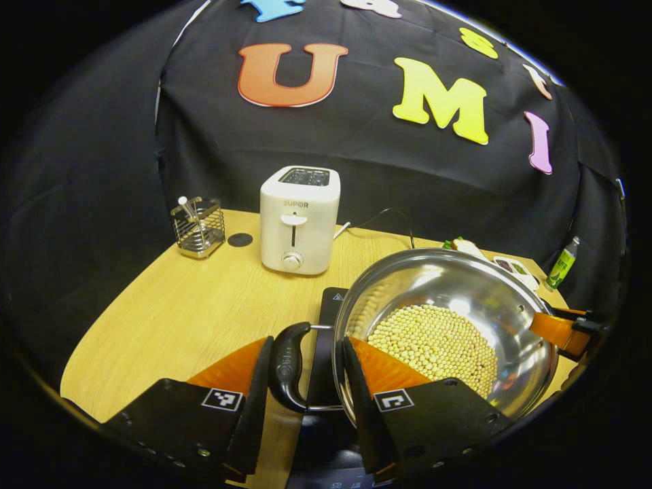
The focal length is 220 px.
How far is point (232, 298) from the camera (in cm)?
29.7
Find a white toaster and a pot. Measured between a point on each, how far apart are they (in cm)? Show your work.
White toaster: at (299, 195), depth ≈ 28.8 cm
Pot: at (439, 277), depth ≈ 22.5 cm
Gap across the image ≈ 20.6 cm
Depth gap = 28.8 − 22.5 = 6.3 cm
Straight-line distance = √(gap across the image² + depth gap²) = √(20.6² + 6.3²) = 21.5 cm
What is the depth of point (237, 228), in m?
0.49
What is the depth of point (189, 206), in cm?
28.5
